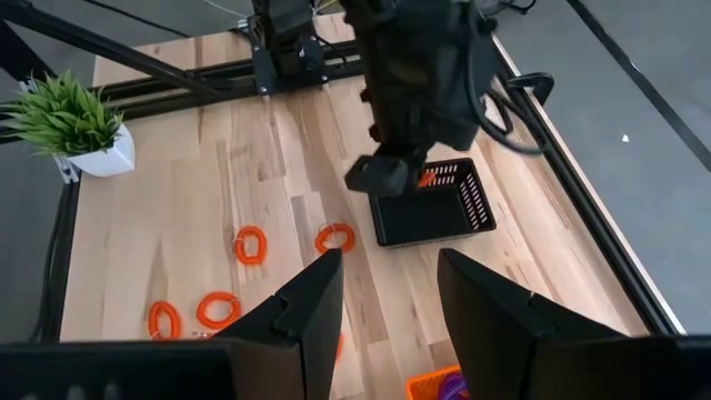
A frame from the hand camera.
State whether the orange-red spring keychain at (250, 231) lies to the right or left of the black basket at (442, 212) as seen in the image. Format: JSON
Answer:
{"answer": "left"}
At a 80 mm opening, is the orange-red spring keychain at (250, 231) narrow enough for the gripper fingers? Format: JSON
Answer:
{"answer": true}
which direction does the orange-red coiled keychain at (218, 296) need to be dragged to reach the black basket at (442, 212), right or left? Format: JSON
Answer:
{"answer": "right"}
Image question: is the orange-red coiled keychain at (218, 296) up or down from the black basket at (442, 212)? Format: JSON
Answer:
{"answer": "down"}
